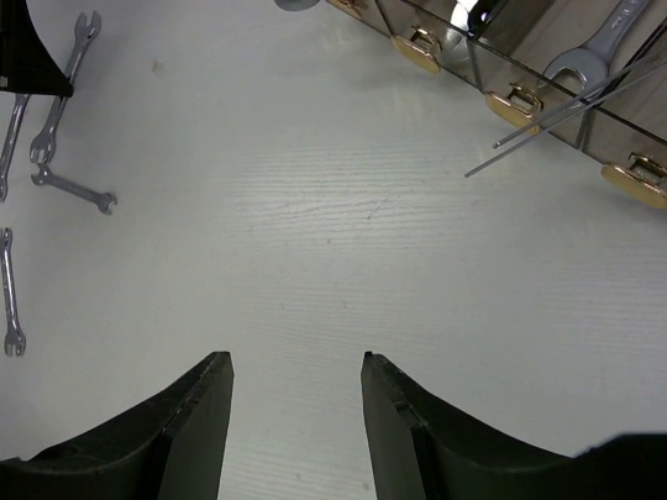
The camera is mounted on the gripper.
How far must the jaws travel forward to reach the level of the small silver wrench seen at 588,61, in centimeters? Roughly 22.7cm.
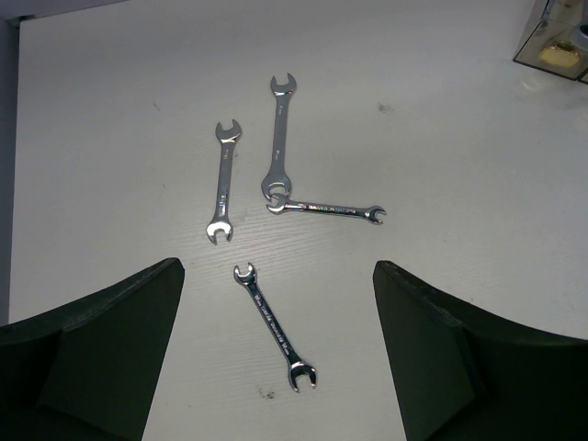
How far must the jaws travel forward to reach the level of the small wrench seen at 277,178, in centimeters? Roughly 23.3cm.
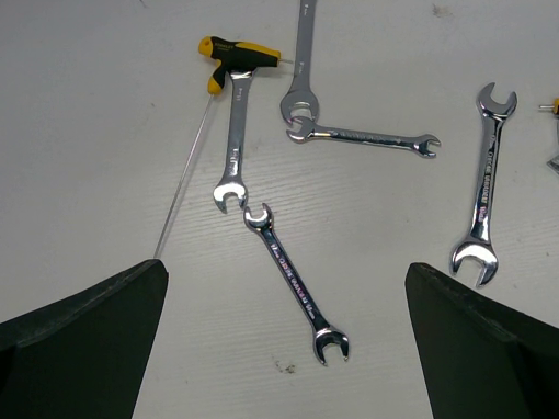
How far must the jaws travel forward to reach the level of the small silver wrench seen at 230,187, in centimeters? Roughly 18.0cm.
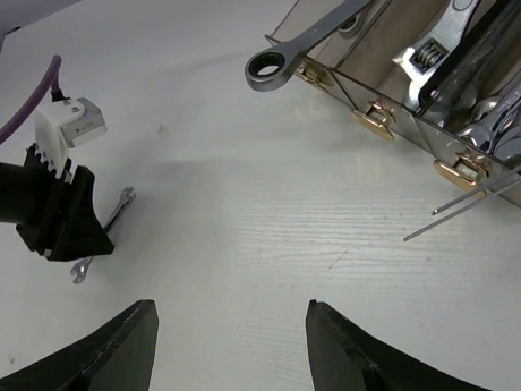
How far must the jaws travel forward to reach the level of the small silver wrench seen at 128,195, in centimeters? Roughly 30.6cm.
